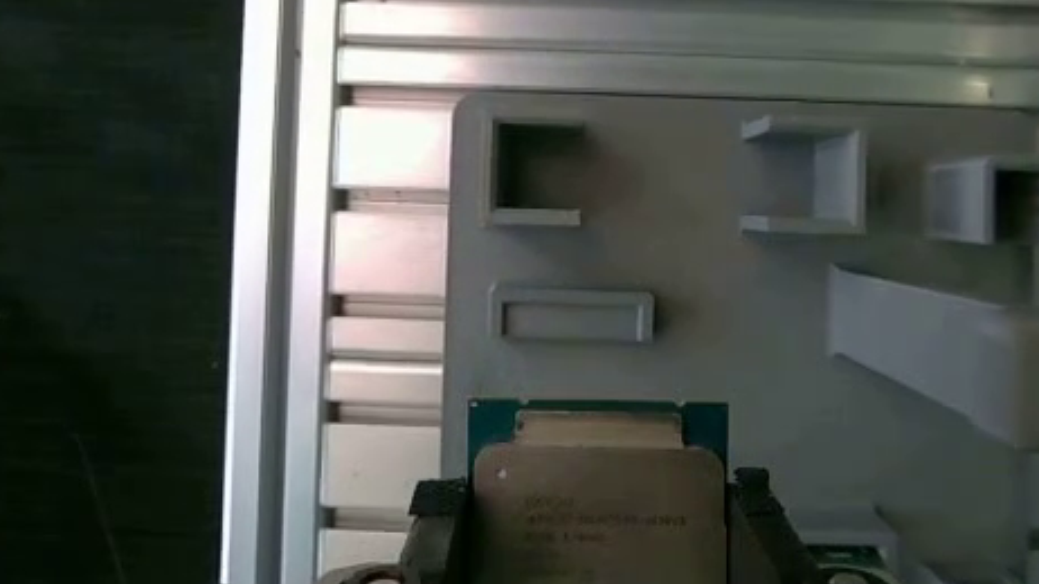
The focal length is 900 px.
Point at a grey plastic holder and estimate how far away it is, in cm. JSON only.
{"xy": [543, 313], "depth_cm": 32.1}
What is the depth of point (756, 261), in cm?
33.0
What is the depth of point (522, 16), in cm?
34.1
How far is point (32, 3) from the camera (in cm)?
121.2
